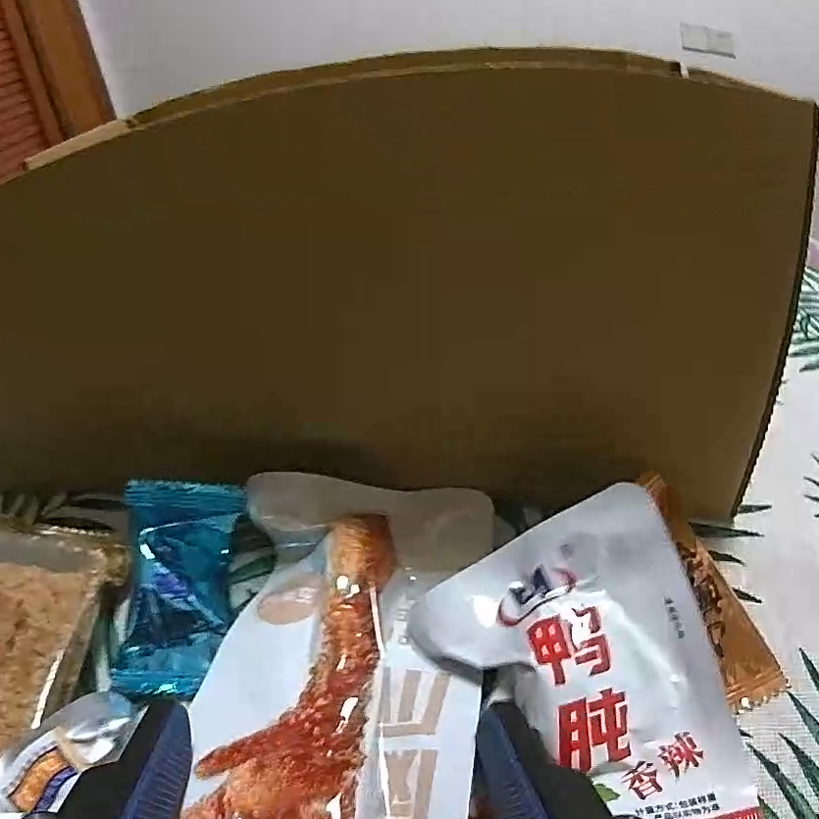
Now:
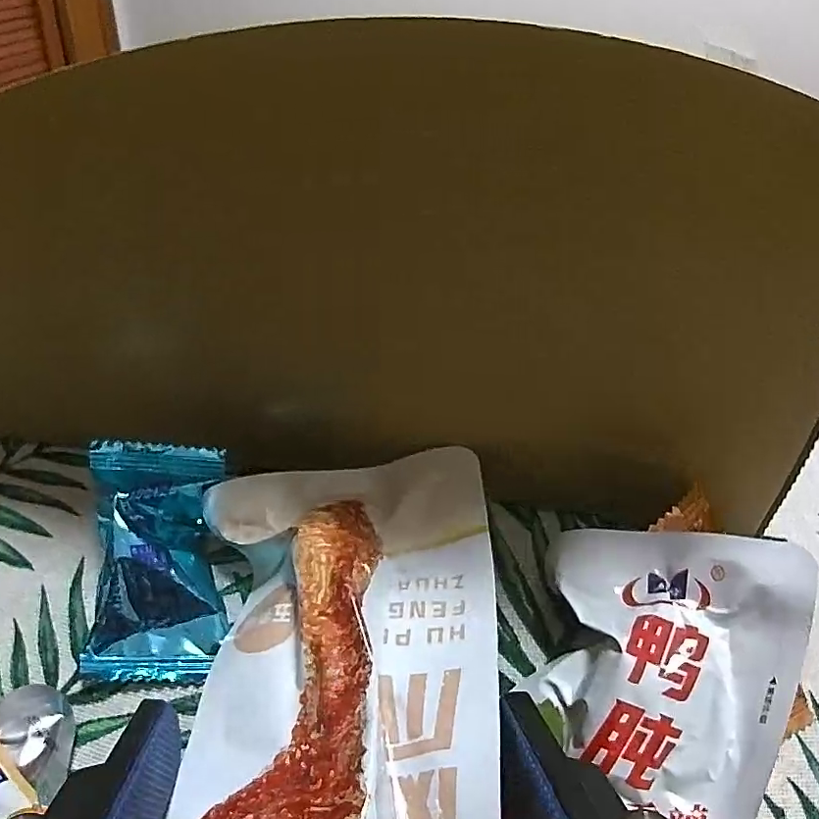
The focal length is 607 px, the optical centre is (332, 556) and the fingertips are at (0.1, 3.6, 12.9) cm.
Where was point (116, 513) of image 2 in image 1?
[144, 546]
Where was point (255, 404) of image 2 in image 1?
[260, 440]
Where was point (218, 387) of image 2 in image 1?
[230, 423]
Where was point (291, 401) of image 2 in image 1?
[291, 433]
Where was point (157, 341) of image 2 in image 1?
[172, 389]
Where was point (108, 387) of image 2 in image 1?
[130, 435]
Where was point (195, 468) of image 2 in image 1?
[219, 502]
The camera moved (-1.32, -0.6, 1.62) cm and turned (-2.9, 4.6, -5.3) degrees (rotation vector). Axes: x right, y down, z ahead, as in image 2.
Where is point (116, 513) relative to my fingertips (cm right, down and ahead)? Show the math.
In image 1: (144, 546)
Lens distortion: too large to triangulate
Depth ≈ 14.1 cm
Right of the camera ≈ -5.3 cm
Down from the camera ≈ -1.0 cm
From the fingertips = (right, down, depth) - fingertips = (-5.3, -1.0, 14.1) - (0.1, 3.6, 12.9) = (-5.4, -4.6, 1.2) cm
Between the fingers? no
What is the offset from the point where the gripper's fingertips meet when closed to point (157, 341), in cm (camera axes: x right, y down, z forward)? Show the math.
In image 1: (172, 389)
Lens distortion: too large to triangulate
Depth ≈ 14.8 cm
Right of the camera ≈ -4.6 cm
Down from the camera ≈ -5.7 cm
From the fingertips = (right, down, depth) - fingertips = (-4.6, -5.7, 14.8) - (0.1, 3.6, 12.9) = (-4.7, -9.3, 1.9) cm
Between the fingers? no
